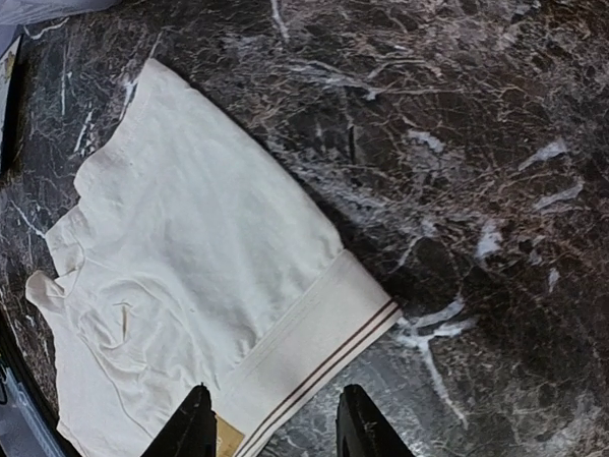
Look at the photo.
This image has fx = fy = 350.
Would shoving the cloth near x=205, y=274 leftward bring it closer to the middle of the picture? Format: JSON
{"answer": "no"}
Splitting the image down the middle and listing items per half, on which half's list, left or right, does the cloth near x=205, y=274 appear? Format: JSON
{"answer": "left"}
